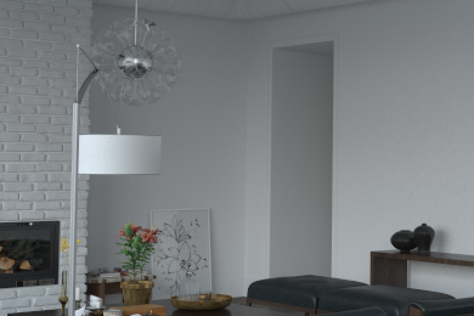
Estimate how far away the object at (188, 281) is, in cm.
681.4
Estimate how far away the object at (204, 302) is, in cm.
683.3
